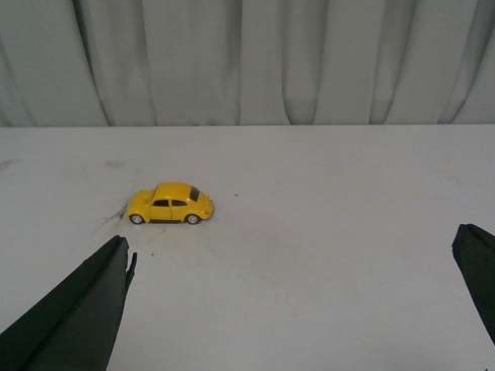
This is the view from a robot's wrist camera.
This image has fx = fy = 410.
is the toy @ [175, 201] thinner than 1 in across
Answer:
No.
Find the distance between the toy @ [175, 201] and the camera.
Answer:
~44.9 cm.
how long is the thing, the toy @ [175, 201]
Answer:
~9.7 cm.
